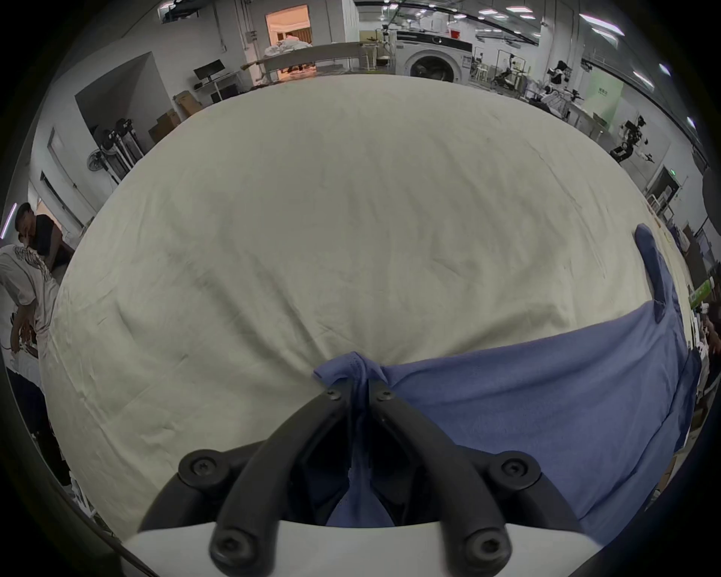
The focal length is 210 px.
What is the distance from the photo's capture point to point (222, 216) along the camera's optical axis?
0.477 feet

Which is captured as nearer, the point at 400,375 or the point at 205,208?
the point at 400,375

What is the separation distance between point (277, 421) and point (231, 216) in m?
0.150

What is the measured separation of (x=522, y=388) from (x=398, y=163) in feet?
0.675

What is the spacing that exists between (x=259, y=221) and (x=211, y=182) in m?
0.114

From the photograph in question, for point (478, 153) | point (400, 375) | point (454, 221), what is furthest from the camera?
point (478, 153)

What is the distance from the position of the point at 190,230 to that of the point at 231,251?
6.5 centimetres

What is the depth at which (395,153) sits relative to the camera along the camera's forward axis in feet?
0.571

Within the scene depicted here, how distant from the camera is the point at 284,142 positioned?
19.3cm

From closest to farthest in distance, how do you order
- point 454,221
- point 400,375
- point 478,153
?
point 400,375, point 454,221, point 478,153

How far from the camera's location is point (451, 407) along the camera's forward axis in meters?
0.112

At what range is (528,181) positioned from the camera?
161mm

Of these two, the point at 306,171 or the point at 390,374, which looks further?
the point at 306,171

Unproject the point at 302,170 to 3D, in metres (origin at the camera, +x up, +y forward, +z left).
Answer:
(0.105, 0.166, 0.052)

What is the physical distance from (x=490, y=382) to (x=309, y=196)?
0.181 meters

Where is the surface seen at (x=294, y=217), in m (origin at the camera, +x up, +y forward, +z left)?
(0.050, 0.139, 0.047)

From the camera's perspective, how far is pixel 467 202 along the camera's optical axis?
5.67 inches

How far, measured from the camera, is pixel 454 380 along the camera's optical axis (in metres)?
0.113

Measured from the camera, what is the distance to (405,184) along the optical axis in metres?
0.151

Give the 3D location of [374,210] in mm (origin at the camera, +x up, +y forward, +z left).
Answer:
(54, 139, -9)

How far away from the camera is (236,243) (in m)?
0.131

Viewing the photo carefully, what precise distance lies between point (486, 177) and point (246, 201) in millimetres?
215

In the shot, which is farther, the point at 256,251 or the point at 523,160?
the point at 523,160
